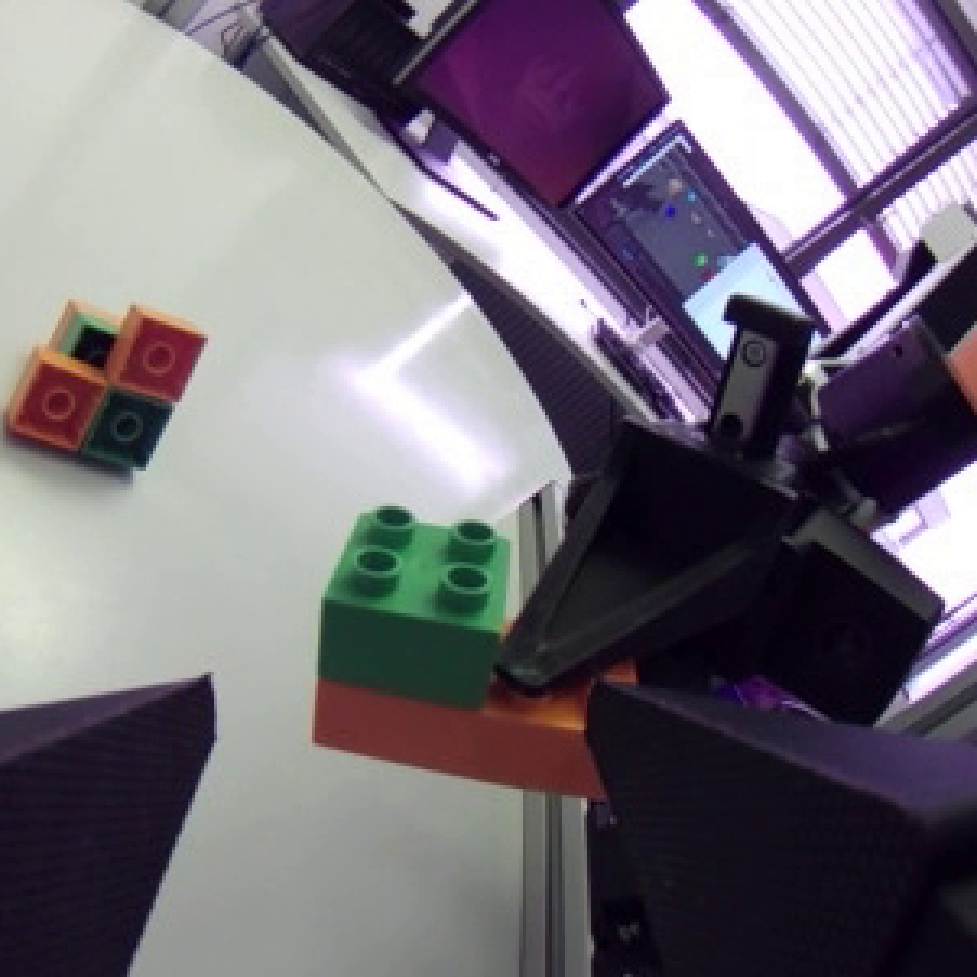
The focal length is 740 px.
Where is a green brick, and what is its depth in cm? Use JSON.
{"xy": [417, 598], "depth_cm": 12.7}
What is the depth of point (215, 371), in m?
0.407
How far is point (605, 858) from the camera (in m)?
0.303
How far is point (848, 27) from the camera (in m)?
1.844
